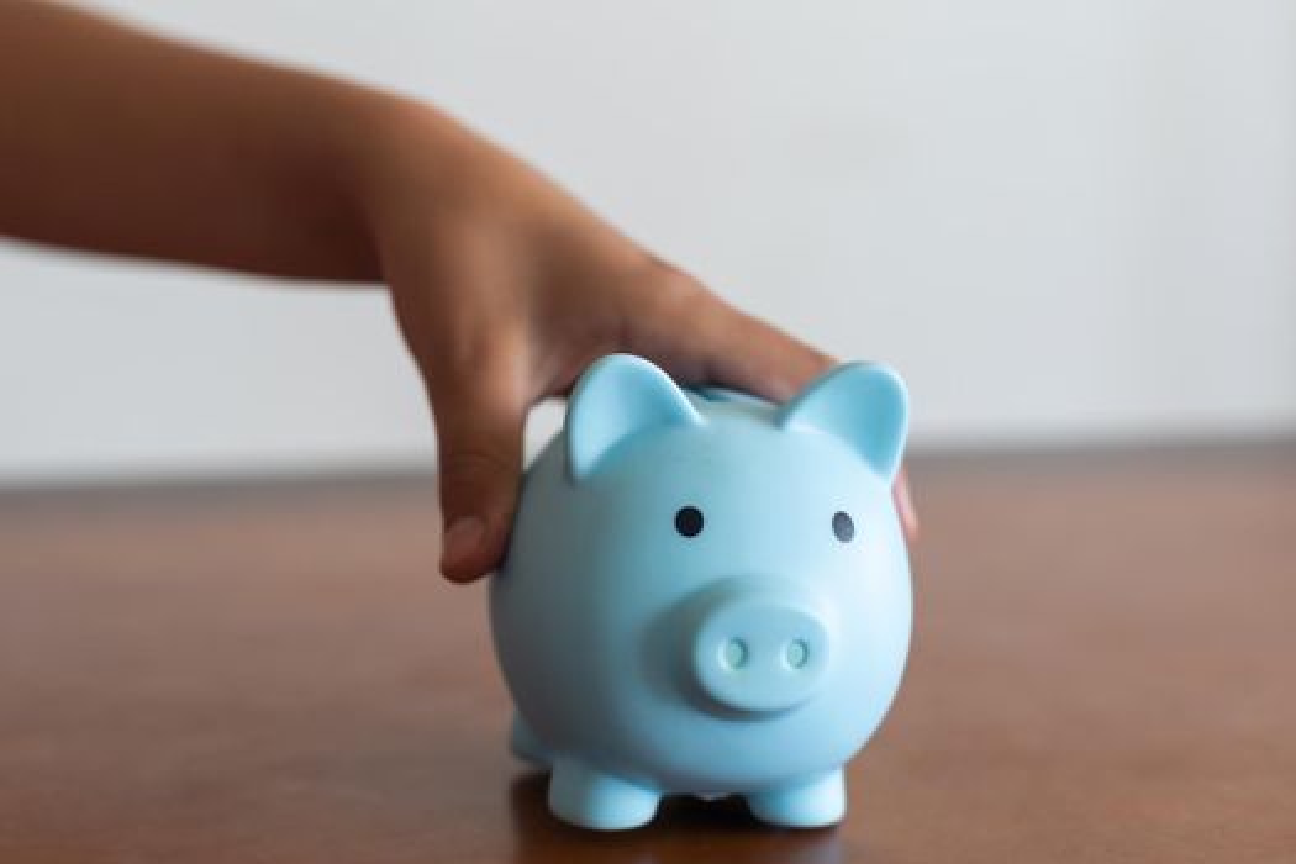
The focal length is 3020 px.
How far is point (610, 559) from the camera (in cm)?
67.8
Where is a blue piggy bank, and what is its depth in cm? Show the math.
Position in the image: (704, 593)
Endpoints: (610, 825), (843, 366)
Size in pixels = sqrt((843 - 610)^2 + (825 - 366)^2) = 515 px
Actual size: about 11.7 cm
Distance = focal length * actual size / size in pixels = 3020 * 11.7 / 515 = 68.6 cm
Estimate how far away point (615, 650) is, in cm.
67.6
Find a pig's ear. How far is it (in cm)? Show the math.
Position in the image: (620, 408)
Endpoints: (569, 440), (670, 378)
Size in pixels = sqrt((670 - 569)^2 + (440 - 378)^2) = 119 px
Actual size: about 2.7 cm
Distance = focal length * actual size / size in pixels = 3020 * 2.7 / 119 = 68.5 cm
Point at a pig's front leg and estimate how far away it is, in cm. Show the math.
Position in the image: (598, 798)
Endpoints: (549, 783), (655, 813)
Size in pixels = sqrt((655 - 549)^2 + (813 - 783)^2) = 110 px
Actual size: about 2.6 cm
Distance = focal length * actual size / size in pixels = 3020 * 2.6 / 110 = 71.4 cm
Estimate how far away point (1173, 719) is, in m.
0.833
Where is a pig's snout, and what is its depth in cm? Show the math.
Position in the image: (759, 648)
Endpoints: (692, 638), (828, 657)
Size in pixels = sqrt((828 - 692)^2 + (657 - 638)^2) = 137 px
Actual size: about 3.0 cm
Distance = focal length * actual size / size in pixels = 3020 * 3.0 / 137 = 66.1 cm
